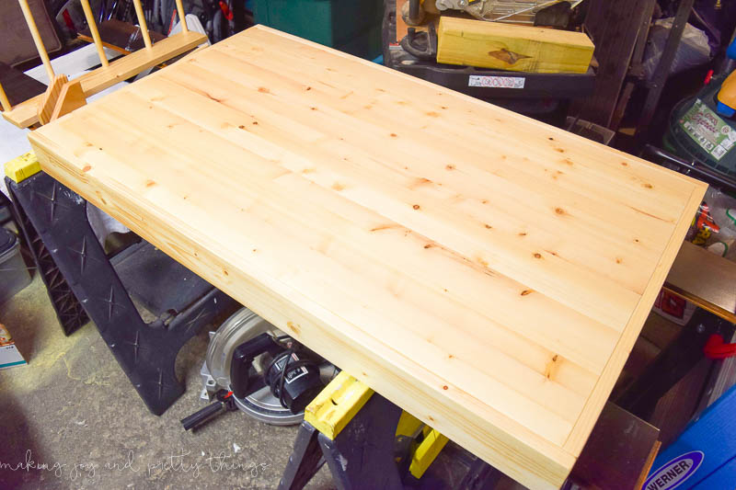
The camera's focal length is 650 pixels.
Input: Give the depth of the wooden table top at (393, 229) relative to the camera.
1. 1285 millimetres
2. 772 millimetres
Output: 1. 1285 millimetres
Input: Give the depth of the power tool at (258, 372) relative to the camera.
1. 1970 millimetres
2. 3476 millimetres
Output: 1. 1970 millimetres
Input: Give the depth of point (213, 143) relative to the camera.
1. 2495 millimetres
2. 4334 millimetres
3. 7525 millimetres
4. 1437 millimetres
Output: 4. 1437 millimetres
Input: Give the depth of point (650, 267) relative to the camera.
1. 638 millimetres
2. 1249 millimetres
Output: 2. 1249 millimetres
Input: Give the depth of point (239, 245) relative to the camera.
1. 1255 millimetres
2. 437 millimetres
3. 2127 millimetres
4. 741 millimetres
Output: 1. 1255 millimetres
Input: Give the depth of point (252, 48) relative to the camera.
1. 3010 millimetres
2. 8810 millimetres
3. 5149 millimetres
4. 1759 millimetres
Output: 4. 1759 millimetres
